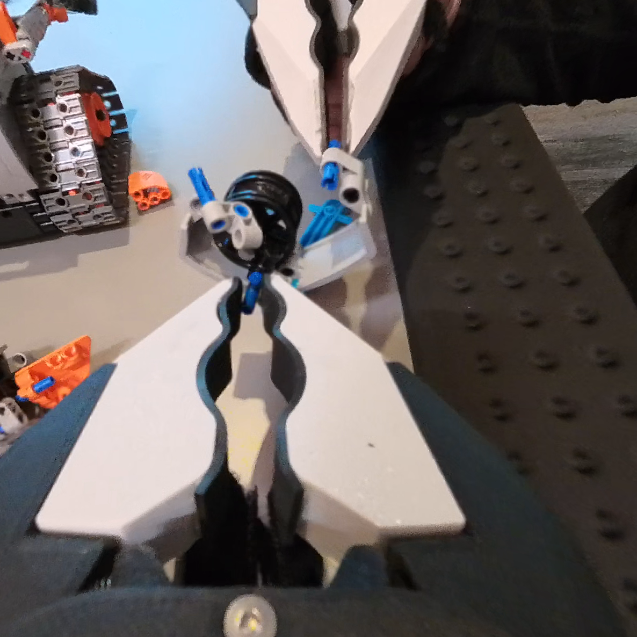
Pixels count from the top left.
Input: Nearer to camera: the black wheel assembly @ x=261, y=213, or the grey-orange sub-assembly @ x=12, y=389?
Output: the black wheel assembly
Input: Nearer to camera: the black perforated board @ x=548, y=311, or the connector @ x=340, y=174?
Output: the connector
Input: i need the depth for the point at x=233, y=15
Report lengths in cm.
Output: 42.5 cm
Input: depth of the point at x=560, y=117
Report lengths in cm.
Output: 159.5 cm
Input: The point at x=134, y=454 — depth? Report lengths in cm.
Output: 7.0 cm
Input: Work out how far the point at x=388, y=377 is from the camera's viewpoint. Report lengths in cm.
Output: 9.3 cm
